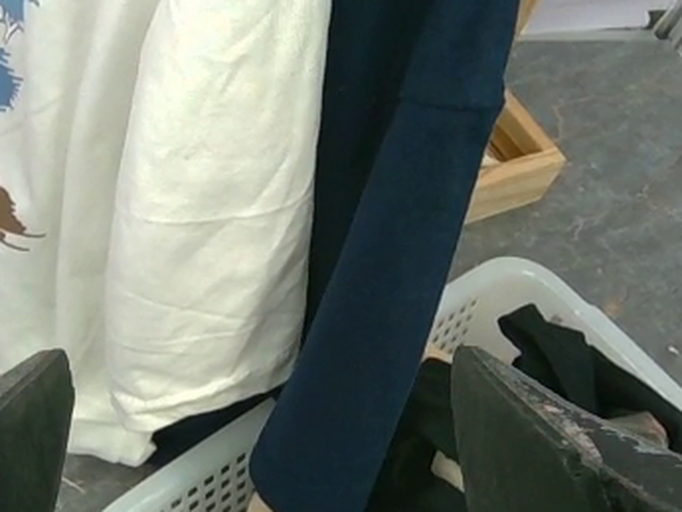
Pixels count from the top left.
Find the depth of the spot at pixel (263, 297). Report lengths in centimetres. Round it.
about 28 cm
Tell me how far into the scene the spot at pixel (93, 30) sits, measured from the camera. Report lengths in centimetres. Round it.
about 23 cm
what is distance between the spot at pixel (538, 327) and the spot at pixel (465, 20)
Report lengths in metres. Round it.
about 0.22 m
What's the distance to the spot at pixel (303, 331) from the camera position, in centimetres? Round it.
about 32 cm
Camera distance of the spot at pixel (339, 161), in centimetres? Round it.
about 25 cm
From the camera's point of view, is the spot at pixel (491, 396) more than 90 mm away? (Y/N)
Y
